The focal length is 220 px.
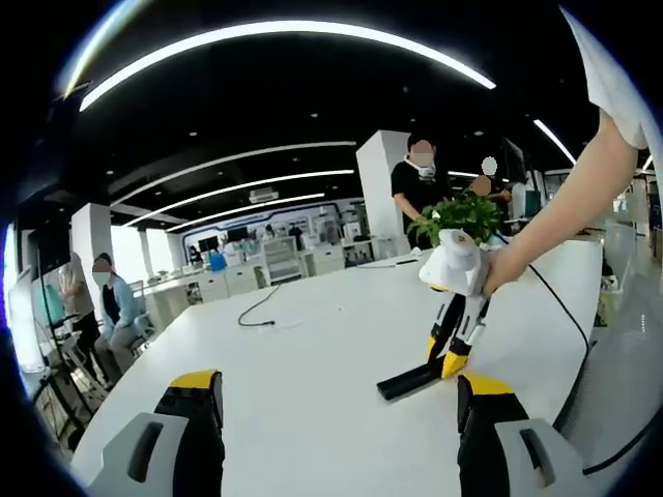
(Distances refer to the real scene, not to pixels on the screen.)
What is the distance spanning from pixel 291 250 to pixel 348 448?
100.38 inches

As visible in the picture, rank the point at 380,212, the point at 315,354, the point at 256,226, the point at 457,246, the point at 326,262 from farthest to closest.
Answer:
the point at 256,226 → the point at 380,212 → the point at 326,262 → the point at 315,354 → the point at 457,246

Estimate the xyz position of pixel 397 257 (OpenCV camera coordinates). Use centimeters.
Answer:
(32.2, -6.6, 129.8)

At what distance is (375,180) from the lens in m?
3.28

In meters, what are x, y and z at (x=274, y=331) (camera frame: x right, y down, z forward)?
(-0.188, 0.171, 0.550)

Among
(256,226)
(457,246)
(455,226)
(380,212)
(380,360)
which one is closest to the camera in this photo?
(457,246)

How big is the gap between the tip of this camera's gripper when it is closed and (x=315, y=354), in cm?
31.8

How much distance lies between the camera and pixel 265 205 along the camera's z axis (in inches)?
193.79

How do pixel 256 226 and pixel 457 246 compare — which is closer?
pixel 457 246

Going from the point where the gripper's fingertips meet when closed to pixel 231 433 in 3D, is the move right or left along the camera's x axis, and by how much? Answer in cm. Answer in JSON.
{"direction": "left", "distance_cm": 15.3}

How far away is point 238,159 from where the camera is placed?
3144 millimetres

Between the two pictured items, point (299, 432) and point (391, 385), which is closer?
point (299, 432)

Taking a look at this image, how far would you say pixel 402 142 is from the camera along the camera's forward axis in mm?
2879

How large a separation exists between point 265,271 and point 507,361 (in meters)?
2.55

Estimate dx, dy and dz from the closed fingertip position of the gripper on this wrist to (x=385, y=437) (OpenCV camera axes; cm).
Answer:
(5.1, 14.5, 7.0)

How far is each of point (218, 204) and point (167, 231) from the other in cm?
162.2

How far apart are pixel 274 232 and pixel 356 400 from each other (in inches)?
200.81

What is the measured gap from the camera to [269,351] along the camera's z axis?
0.44m

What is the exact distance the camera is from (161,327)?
6.616 feet

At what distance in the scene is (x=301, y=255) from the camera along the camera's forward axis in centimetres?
284.7

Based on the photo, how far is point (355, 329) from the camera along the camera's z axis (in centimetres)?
49.6

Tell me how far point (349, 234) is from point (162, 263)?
4581 millimetres

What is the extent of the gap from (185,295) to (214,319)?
2922mm

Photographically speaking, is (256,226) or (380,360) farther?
(256,226)

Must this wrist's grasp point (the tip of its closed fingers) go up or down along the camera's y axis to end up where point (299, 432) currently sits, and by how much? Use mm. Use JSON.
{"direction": "down", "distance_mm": 159}

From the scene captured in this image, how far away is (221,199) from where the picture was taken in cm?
454.2

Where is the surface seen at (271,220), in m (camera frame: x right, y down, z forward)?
(-1.754, -1.173, 5.043)
